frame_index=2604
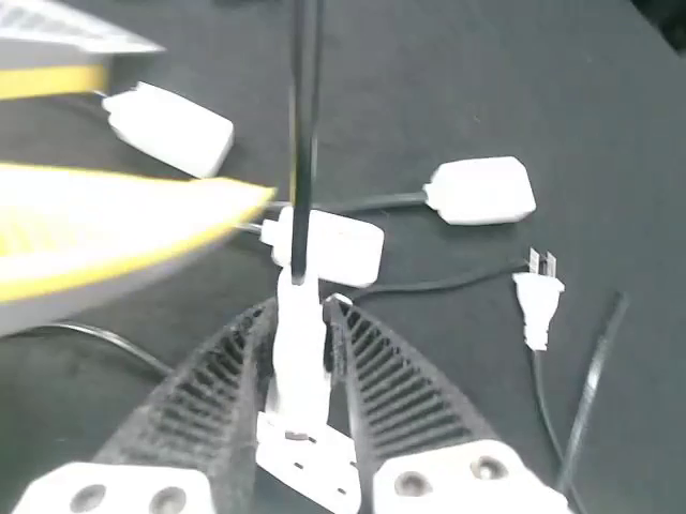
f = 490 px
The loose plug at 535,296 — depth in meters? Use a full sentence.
The picture puts the loose plug at 535,296 at a depth of 0.271 metres.
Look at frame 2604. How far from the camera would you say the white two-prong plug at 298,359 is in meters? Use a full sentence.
Along the camera's viewing axis, the white two-prong plug at 298,359 is 0.116 metres out.
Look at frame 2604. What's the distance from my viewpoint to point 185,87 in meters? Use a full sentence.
In camera coordinates, point 185,87 has a depth of 0.270 metres.
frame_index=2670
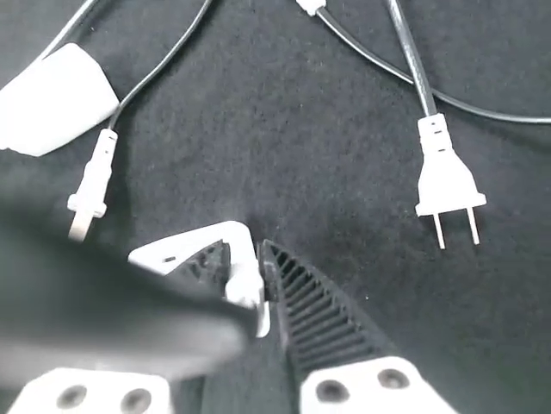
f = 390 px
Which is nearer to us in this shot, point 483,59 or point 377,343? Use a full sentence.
For point 483,59 versus point 377,343, closer to the camera is point 377,343.
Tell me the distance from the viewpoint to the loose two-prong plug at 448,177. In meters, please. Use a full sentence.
From the viewpoint of this photo, the loose two-prong plug at 448,177 is 0.150 metres away.
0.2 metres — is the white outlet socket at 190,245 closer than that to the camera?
yes
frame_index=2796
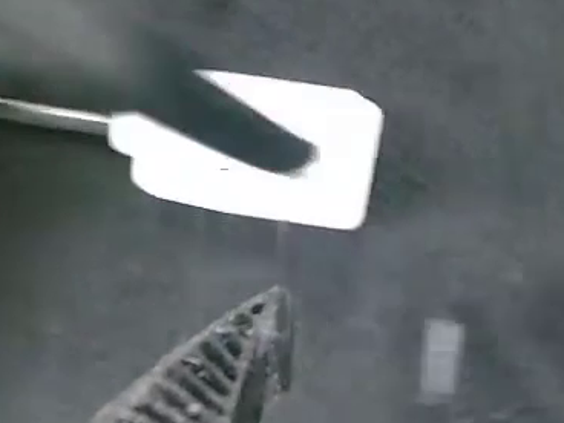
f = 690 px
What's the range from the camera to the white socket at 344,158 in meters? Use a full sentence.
The camera sees the white socket at 344,158 at a depth of 0.160 metres.
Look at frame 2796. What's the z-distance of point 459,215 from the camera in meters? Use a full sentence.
The picture puts point 459,215 at a depth of 0.170 metres.
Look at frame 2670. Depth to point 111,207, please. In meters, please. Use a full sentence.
Point 111,207 appears at a camera distance of 0.179 metres.
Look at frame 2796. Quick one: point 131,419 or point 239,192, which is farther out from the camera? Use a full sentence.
Comparing how far point 239,192 and point 131,419 are from the camera, the farther is point 239,192.
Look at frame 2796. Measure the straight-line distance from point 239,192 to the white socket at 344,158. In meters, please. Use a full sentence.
The vector from point 239,192 to the white socket at 344,158 has a length of 0.026 metres.
